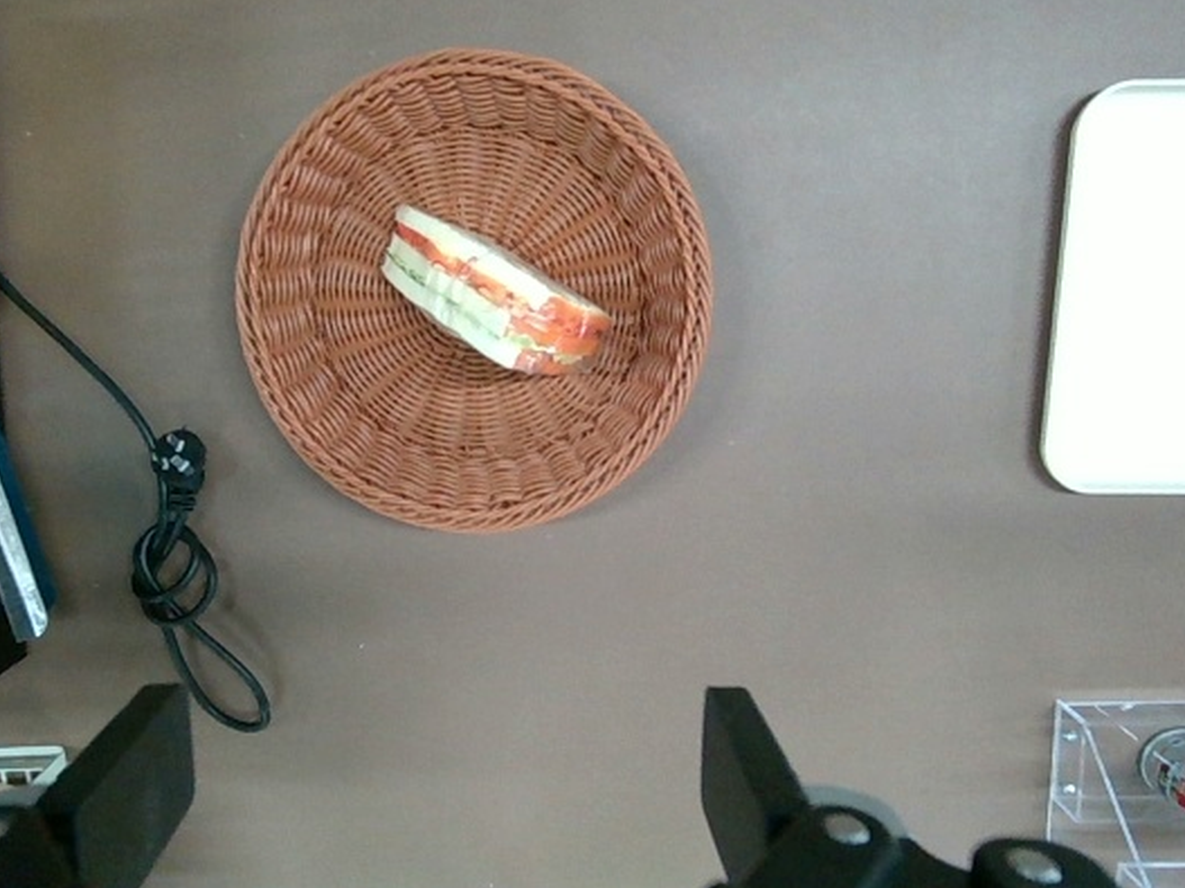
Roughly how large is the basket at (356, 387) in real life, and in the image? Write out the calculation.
Physical span ≈ 29.2 cm
Edge pixels: (473, 50), (473, 531)
Span in pixels = 531 - 50 = 481 px
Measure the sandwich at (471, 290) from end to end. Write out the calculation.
Physical span ≈ 14.4 cm
Edge pixels: (390, 242), (587, 359)
Span in pixels = sqrt((587 - 390)^2 + (359 - 242)^2) = 229 px
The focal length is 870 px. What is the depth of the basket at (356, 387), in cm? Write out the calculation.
Distance from the camera = focal length * physical span / span in pixels = 870 * 29.2 / 481 = 52.8 cm
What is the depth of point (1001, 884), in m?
0.093
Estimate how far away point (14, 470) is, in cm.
62.0
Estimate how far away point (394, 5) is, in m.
0.561
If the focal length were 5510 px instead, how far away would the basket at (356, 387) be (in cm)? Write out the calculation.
Distance from the camera = focal length * physical span / span in pixels = 5510 * 29.2 / 481 = 334.5 cm
